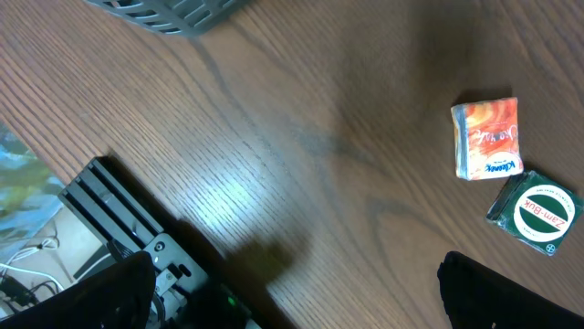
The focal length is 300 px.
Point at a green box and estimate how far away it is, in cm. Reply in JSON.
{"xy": [536, 209], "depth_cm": 28.2}
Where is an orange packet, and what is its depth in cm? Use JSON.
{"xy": [485, 119], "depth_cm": 27.1}
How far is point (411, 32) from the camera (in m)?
0.30
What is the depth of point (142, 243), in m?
0.30
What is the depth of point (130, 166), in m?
0.32
